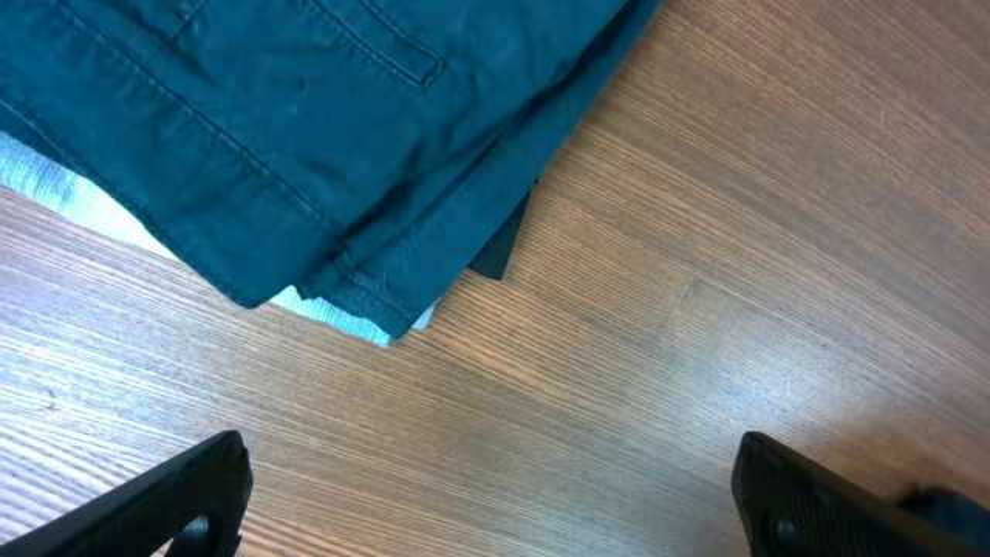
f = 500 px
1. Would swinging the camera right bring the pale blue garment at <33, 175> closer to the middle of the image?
no
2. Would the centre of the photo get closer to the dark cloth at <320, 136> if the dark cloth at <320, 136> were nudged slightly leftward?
no
